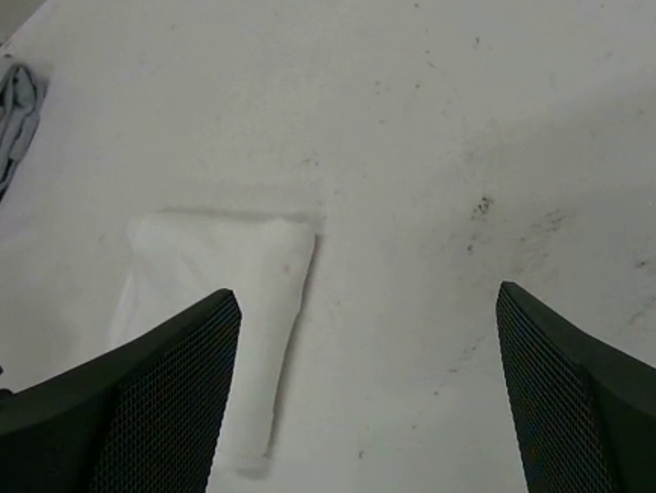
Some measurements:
Relative to the camera, point (314, 401) is deeper than point (167, 434) by one hundred seventy-three millimetres.
Measured from the camera, point (105, 319) is four hundred thirty-nine millimetres away.
The distance of point (167, 434) from point (296, 486) is about one hundred eighty-six millimetres.
